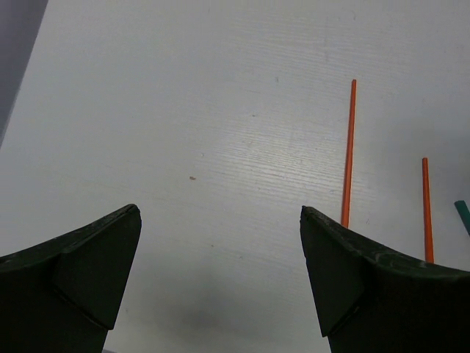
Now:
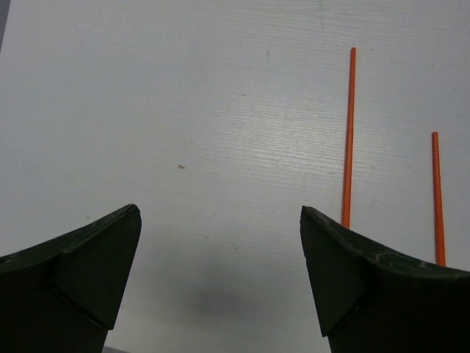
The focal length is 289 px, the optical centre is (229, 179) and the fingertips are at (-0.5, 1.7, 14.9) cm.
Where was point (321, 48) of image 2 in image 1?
[325, 78]
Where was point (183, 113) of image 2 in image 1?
[196, 128]
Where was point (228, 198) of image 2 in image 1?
[235, 209]
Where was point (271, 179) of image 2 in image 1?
[276, 193]
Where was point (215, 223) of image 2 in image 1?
[222, 233]
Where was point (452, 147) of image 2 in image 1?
[439, 173]
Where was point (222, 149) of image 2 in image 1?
[232, 164]
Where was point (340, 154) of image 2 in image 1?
[340, 174]
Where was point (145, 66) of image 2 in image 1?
[161, 83]
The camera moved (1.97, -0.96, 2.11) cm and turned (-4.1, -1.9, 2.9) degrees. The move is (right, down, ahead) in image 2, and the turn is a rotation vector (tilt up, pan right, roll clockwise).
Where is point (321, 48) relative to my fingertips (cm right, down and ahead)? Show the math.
In image 1: (325, 78)
Lens distortion: small
Corrected for the turn = (325, 78) rotated by (4.1, 1.9, -2.9) degrees = (333, 48)
Parallax in x = 333 - 321 = 12 px
Pixels from centre = 333 - 229 = 104 px
Depth = (focal length * move right - pixels from centre * move ahead) / parallax = (289 * 1.97 - 104 * 2.11) / 12 = (569.33 - 219.44) / 12 = 349.89 / 12 = 29.2 cm
Right of the camera = (x - centre x) * depth / focal length = (321 - 229) * 29.2 / 289 = 9.3 cm
Down from the camera = (y - centre y) * depth / focal length = (48 - 179) * 29.2 / 289 = -13.2 cm
Offset = (right, down, depth) - fingertips = (9.3, -13.2, 29.2) - (-0.5, 1.7, 14.9) = (9.8, -14.9, 14.3) cm
Between the fingers? no
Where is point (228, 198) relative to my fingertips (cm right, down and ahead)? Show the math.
In image 1: (235, 209)
Lens distortion: small
Corrected for the turn = (235, 209) rotated by (4.1, 1.9, -2.9) degrees = (246, 188)
Parallax in x = 246 - 228 = 18 px
Pixels from centre = 246 - 229 = 17 px
Depth = (focal length * move right - pixels from centre * move ahead) / parallax = (289 * 1.97 - 17 * 2.11) / 18 = (569.33 - 35.87) / 18 = 533.46 / 18 = 29.6 cm
Right of the camera = (x - centre x) * depth / focal length = (228 - 229) * 29.6 / 289 = -0.1 cm
Down from the camera = (y - centre y) * depth / focal length = (198 - 179) * 29.6 / 289 = 1.9 cm
Offset = (right, down, depth) - fingertips = (-0.1, 1.9, 29.6) - (-0.5, 1.7, 14.9) = (0.4, 0.2, 14.7) cm
Between the fingers? no
